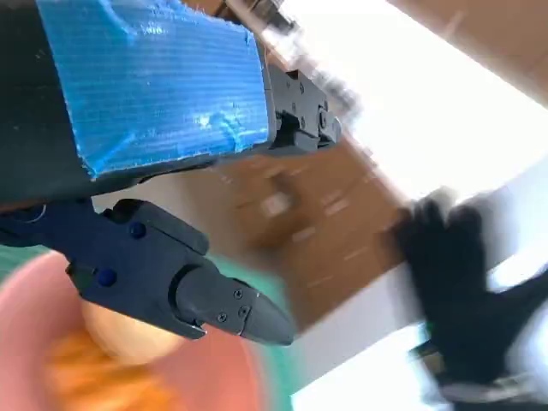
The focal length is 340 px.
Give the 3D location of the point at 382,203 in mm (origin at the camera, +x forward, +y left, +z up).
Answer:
(1607, -523, 20)

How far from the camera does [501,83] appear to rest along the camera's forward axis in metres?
1.665

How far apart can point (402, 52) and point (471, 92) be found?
0.515 meters

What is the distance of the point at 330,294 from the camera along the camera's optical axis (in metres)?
1.639

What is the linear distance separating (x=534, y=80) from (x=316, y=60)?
135.8 centimetres

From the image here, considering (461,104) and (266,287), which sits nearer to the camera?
(266,287)

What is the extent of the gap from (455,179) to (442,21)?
0.855 metres

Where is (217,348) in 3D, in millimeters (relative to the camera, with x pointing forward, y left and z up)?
(293, 49, -124)

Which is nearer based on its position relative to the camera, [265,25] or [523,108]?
[523,108]

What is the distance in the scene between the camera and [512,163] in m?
1.581

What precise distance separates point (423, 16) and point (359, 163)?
3.073 ft

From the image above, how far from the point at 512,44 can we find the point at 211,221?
5.528 ft

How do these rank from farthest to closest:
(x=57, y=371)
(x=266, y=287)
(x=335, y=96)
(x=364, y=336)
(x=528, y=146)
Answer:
(x=335, y=96) > (x=528, y=146) > (x=364, y=336) > (x=266, y=287) > (x=57, y=371)

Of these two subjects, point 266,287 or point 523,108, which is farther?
point 523,108

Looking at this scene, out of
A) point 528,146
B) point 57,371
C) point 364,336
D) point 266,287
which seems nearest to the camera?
point 57,371

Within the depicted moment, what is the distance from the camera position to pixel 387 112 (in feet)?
6.633

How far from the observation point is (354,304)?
0.919 m

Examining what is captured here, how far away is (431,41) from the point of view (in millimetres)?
1927

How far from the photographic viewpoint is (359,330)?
899 mm

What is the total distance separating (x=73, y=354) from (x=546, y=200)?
962 millimetres

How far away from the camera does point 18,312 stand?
0.189 metres

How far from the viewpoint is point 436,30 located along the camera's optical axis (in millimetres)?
1798

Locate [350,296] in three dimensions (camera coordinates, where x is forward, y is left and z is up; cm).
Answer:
(157.5, -36.5, -41.8)
